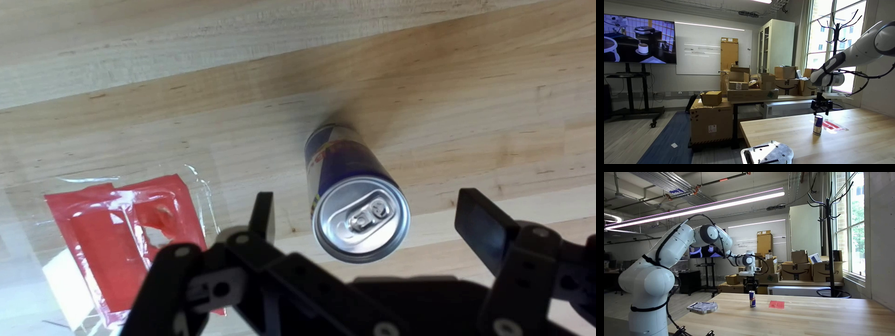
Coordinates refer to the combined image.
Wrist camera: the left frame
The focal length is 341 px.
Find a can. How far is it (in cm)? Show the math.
Pixel: (342, 163)
Edges: (308, 197), (399, 187)
Size in pixels = √((399 − 308)² + (197 − 187)²) = 92 px
Physical size ≈ 4.8 cm
Distance from the camera = focal length × physical size / size in pixels = 341 × 4.8 / 92 = 17.8 cm
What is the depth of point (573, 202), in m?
0.308
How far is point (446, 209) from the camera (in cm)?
30.9
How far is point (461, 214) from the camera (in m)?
0.157
